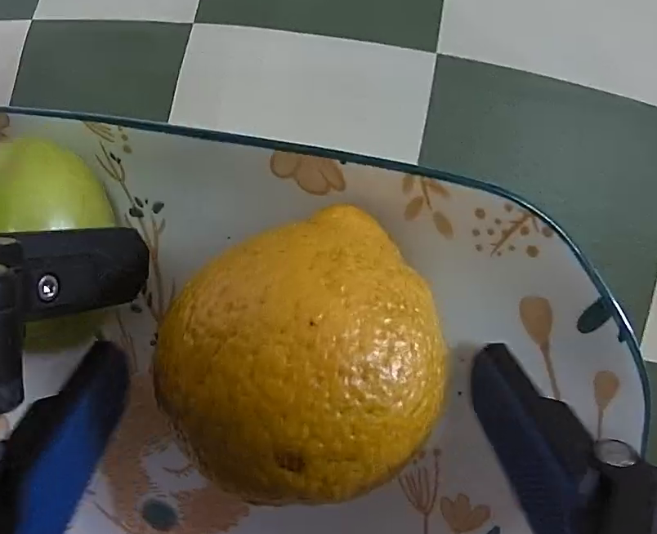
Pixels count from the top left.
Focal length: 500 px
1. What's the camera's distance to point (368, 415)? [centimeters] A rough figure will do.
8 cm.
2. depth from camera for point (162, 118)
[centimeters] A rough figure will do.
15 cm.
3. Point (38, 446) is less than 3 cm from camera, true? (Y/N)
N.
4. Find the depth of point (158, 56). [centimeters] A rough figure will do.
15 cm.
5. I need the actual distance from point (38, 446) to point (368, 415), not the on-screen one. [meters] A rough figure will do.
0.06 m.
